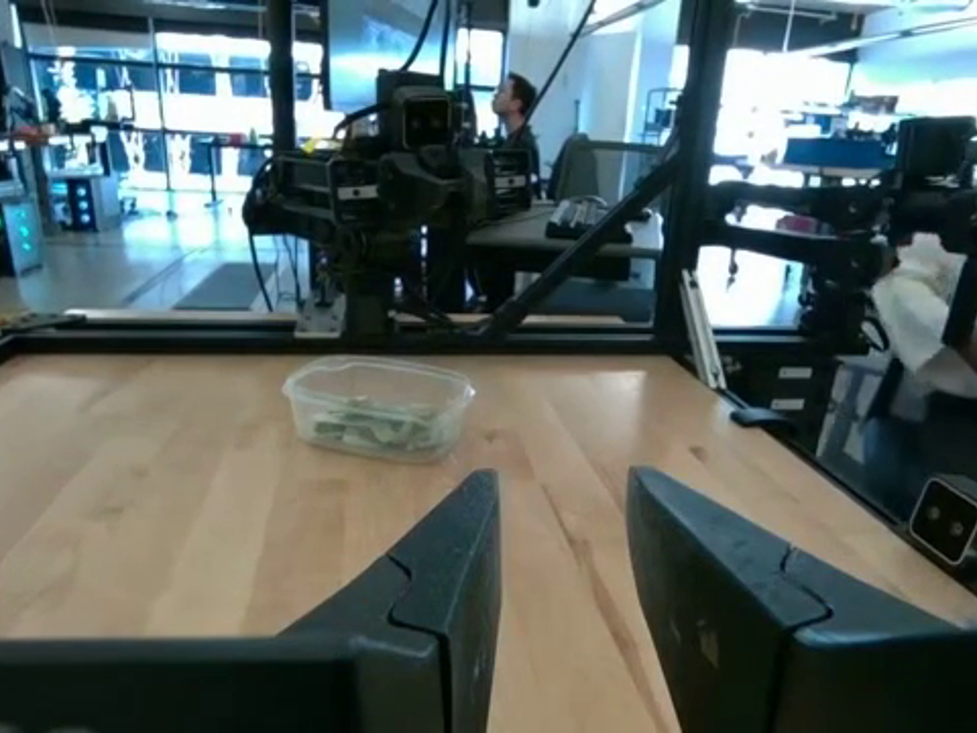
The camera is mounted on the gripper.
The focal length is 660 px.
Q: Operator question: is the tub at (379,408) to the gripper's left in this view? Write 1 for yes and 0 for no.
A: 1
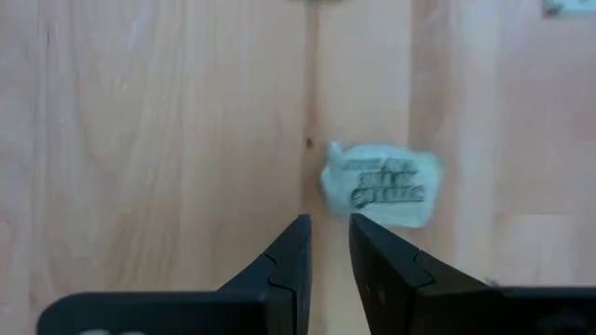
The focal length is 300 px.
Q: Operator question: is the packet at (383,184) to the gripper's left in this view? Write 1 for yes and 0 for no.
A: 0
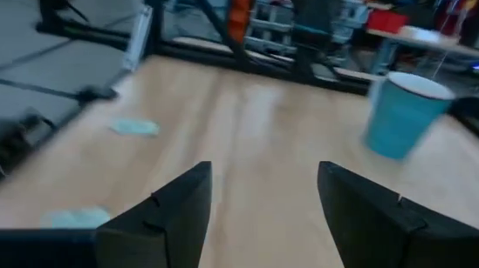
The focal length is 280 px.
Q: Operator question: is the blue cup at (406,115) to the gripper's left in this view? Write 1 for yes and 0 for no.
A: 0
